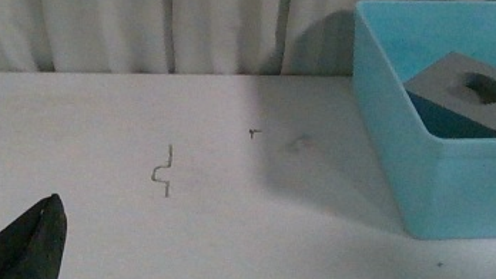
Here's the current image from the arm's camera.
<question>If I wanted my jaws lined up with the blue box seen at (456, 188), how far would I slide sideways in cm? A rough figure will do.</question>
<answer>15cm to the right.</answer>
<question>Please say if the square-holed cube seen at (466, 97) is on the left or right of the tool.</question>
<answer>Right.</answer>
<question>By how much should the gripper move forward to bring its tips level with the blue box seen at (456, 188) in cm? A rough figure will do.</question>
<answer>23cm.</answer>
<question>How much further along its pointing direction must the tool tip go to reach the level of the square-holed cube seen at (466, 97) in cm? A rough figure will do.</question>
<answer>32cm.</answer>
